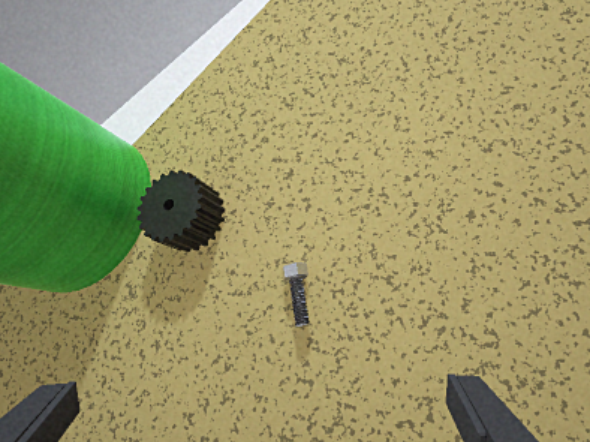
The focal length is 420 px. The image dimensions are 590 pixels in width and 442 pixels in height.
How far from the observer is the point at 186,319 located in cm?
18.6

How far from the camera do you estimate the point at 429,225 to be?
0.520 ft

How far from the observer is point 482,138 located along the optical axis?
16.0 cm

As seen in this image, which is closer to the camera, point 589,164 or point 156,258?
point 589,164

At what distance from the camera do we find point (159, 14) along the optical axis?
1.72 metres

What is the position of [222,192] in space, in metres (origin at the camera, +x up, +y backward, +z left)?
(0.014, -0.199, 0.034)

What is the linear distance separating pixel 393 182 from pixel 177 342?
0.373 feet

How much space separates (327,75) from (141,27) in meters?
1.82

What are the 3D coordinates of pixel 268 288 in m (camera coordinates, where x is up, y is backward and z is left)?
(-0.028, -0.176, 0.011)

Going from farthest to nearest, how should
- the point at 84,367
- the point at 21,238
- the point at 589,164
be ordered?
the point at 84,367 → the point at 21,238 → the point at 589,164

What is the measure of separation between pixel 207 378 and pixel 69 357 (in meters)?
0.07

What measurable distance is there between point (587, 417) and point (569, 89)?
0.12m

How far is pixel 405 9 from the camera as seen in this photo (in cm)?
19.1

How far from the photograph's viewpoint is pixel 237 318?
0.581ft

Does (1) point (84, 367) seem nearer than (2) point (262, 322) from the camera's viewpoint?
No

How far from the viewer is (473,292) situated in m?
0.15

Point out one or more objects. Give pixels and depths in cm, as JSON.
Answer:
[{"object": "mug", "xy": [29, 182], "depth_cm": 15.7}, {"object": "bolt", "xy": [298, 291], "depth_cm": 16.3}, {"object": "gear", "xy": [180, 212], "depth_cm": 17.9}]

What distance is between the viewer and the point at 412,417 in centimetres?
14.2
